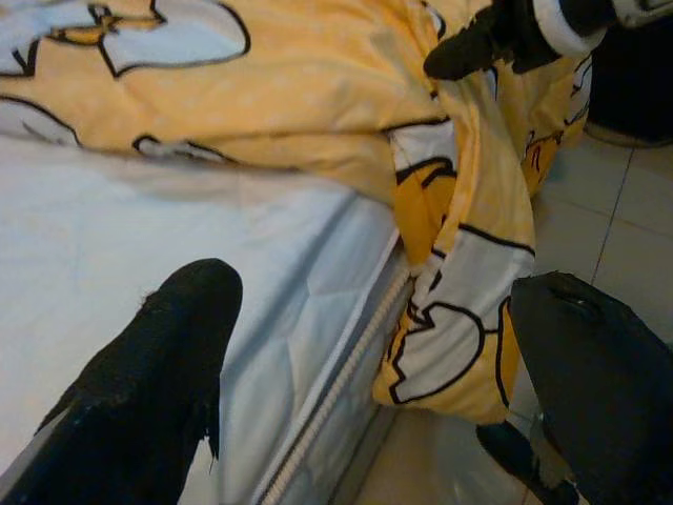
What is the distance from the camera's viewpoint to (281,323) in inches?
12.39

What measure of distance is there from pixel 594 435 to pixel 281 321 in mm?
259

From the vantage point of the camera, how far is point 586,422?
73 mm

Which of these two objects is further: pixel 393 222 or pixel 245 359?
pixel 393 222

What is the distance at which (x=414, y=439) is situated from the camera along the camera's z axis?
2.742ft

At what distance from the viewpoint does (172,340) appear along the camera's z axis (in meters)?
0.07

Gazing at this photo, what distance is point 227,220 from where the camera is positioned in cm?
33.7

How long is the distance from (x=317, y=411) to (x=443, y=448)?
57.5cm

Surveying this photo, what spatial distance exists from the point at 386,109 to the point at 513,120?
27.0cm

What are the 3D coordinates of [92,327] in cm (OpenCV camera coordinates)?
(-17.3, 5.0, 29.9)

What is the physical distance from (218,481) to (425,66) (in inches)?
13.32

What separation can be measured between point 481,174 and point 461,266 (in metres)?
0.08

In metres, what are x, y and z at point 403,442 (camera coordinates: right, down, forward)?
(0.121, 0.361, 0.836)

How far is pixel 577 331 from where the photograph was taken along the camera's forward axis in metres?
0.08

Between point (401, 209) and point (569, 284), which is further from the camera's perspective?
point (401, 209)

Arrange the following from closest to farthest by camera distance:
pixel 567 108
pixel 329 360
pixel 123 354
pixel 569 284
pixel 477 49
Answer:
pixel 123 354 → pixel 569 284 → pixel 477 49 → pixel 329 360 → pixel 567 108

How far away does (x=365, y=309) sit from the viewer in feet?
1.23

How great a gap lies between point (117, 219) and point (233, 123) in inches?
4.84

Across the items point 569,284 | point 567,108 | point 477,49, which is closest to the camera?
point 569,284

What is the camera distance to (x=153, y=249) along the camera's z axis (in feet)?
1.08

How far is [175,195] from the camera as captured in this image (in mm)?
353

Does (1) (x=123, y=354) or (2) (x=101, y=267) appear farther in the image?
(2) (x=101, y=267)

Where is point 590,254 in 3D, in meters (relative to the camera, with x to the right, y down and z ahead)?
(0.571, -0.004, 0.987)
